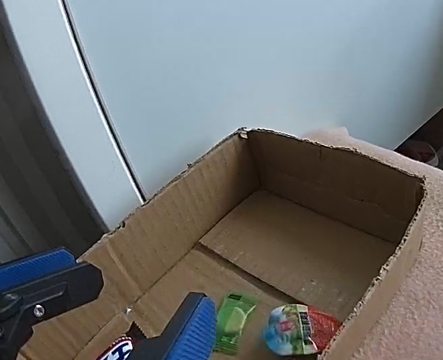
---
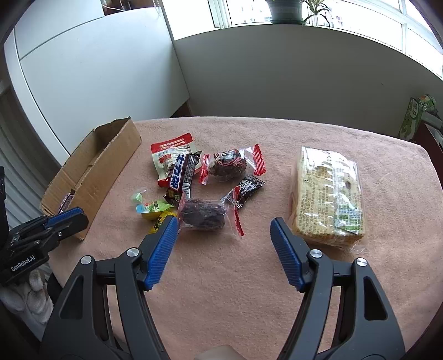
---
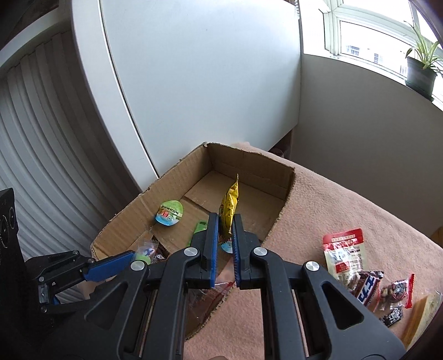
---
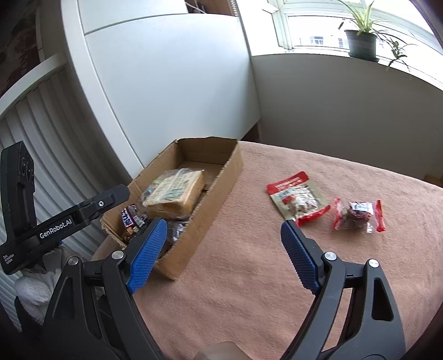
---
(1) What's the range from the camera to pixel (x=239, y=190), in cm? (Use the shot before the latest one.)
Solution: 27.5 cm
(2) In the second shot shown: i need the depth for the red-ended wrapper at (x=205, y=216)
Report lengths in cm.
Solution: 16.7 cm
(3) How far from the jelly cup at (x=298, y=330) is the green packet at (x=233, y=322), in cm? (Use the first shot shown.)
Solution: 5.2 cm
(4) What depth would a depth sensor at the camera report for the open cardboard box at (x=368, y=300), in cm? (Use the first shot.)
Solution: 18.2 cm
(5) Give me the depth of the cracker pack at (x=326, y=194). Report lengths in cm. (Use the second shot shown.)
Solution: 14.1 cm
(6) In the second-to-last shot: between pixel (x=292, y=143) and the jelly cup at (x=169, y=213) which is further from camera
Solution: pixel (x=292, y=143)
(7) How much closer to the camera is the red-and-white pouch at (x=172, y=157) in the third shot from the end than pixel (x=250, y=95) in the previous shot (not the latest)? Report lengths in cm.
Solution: 11.7 cm
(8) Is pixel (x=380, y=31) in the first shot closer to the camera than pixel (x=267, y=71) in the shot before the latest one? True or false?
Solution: false
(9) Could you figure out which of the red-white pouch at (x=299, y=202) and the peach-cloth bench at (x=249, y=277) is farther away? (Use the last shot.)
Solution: the red-white pouch
